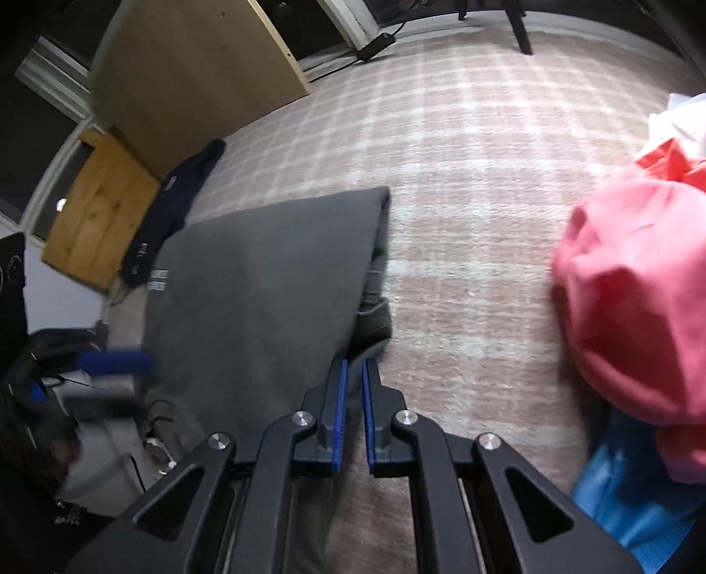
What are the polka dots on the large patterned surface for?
The surface doesn't have polka dots; it has a plaid pattern of pale lines on a pinkish-beige background.
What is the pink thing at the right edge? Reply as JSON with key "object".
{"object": "bunched-up pink cloth"}
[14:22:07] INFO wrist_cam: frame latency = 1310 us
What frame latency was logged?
The logged frame latency was 1310 us.
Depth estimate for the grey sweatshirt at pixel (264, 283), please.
14.9 cm.
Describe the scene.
A black gripper with blue-lined fingers points at a folded dark grey garment on a plaid surface. Bunched pink, red, white and blue fabrics are piled on the right. A dark garment and wooden boards are at the upper left, and another robot arm is blurred at the left edge.
